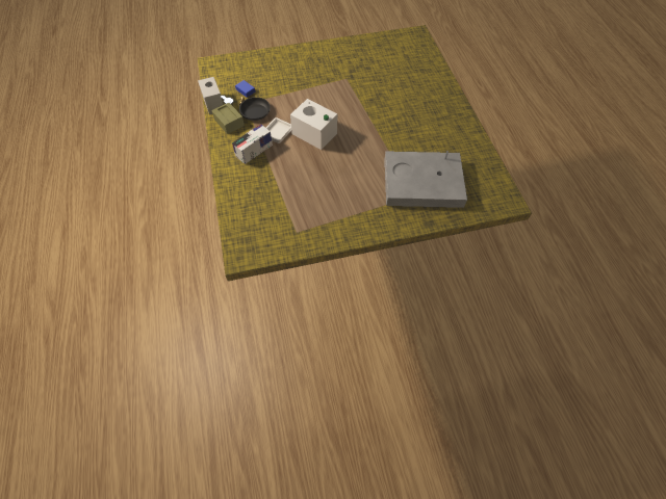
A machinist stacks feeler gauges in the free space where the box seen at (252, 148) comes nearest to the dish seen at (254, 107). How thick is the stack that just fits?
5.6 cm

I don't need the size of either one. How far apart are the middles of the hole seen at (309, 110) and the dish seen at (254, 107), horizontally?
16.8 cm

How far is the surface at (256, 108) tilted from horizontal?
3 degrees

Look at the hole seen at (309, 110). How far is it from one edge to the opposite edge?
3.6 cm

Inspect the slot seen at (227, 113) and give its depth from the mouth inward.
0.4 cm

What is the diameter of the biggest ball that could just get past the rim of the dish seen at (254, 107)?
7.8 cm

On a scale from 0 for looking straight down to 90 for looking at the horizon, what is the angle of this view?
30 degrees

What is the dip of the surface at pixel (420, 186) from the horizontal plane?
0 degrees

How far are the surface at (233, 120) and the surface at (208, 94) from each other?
9.9 cm

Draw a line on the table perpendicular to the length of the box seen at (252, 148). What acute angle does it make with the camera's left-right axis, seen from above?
45 degrees

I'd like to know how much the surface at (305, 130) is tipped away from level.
90 degrees

